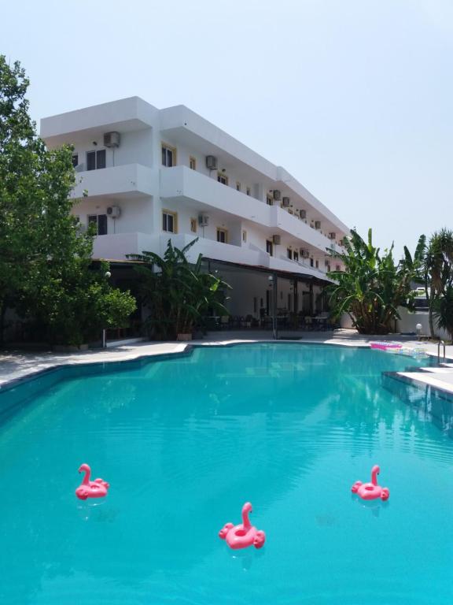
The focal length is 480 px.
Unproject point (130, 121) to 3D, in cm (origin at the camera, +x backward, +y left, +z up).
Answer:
(-1992, 403, 755)

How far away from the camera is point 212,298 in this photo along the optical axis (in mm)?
20062

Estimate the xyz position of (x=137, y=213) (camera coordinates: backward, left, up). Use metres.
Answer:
(-20.80, 3.90, 3.90)

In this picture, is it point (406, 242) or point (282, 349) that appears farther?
point (406, 242)

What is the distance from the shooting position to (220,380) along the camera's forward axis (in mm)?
12531

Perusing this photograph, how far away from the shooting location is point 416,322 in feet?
81.0

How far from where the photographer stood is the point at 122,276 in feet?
72.5

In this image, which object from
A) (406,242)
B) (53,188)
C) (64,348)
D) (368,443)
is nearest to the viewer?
(368,443)

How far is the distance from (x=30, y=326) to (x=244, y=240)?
13.1 metres

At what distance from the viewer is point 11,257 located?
13016mm

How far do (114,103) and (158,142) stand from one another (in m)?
2.35

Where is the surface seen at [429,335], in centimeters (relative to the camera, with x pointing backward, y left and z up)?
(-2375, -1010, -163)

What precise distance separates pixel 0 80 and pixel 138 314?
10457 mm

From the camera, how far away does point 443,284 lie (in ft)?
71.3

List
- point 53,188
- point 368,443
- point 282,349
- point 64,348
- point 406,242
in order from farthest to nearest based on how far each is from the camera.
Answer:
point 406,242, point 282,349, point 64,348, point 53,188, point 368,443

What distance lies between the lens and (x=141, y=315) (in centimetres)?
2111

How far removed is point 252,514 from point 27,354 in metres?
12.2

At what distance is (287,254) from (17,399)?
2616 cm

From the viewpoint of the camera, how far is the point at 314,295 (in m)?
40.4

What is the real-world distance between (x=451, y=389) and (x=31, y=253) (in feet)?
35.1

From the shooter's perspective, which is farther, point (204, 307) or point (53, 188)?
point (204, 307)

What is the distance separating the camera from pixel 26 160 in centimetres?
1262
